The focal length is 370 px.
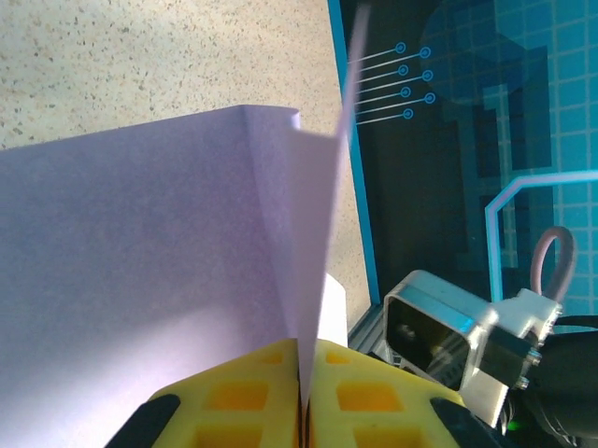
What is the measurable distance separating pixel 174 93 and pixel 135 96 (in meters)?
0.041

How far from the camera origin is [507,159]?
1.909 ft

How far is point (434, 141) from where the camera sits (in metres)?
0.633

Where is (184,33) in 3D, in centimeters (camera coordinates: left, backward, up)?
(10.6, -33.5, 17.7)

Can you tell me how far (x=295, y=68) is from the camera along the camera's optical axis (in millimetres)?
499

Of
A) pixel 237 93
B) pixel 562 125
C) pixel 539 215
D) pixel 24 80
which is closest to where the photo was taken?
pixel 24 80

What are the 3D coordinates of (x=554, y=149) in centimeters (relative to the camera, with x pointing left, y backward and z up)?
(-39.0, -54.9, 11.2)

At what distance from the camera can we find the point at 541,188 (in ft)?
1.861

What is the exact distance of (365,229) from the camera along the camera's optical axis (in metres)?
0.710

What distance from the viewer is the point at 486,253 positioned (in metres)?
0.631

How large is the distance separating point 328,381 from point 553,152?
0.632m

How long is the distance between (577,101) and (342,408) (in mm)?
641

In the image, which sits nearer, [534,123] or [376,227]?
[534,123]

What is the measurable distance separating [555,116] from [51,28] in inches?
24.64

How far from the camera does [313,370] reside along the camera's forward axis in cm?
7.1

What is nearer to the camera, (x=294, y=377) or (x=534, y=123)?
(x=294, y=377)

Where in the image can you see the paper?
[140,242]

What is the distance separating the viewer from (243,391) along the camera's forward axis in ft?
0.221
